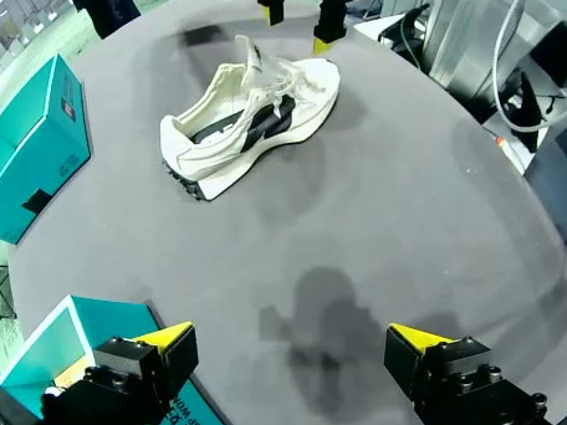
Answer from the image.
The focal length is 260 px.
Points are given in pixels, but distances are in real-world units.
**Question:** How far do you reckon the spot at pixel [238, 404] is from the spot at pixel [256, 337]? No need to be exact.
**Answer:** 94 mm

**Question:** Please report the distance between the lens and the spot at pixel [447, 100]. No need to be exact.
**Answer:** 398 mm

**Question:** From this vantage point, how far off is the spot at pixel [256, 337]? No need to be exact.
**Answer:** 284 mm

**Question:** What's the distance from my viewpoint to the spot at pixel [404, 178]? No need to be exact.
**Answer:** 344 mm

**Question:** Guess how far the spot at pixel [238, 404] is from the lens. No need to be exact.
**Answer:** 254 mm

